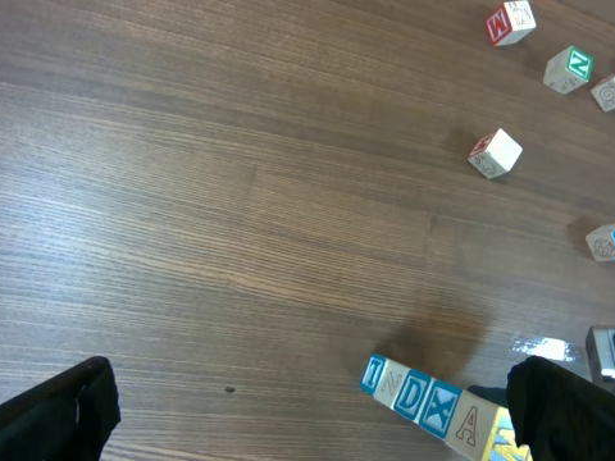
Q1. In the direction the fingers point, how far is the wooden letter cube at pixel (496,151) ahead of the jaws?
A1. 29.5 cm

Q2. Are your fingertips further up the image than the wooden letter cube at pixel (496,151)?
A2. no

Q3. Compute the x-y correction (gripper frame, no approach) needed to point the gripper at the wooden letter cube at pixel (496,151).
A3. 15.8 cm right, 2.7 cm down

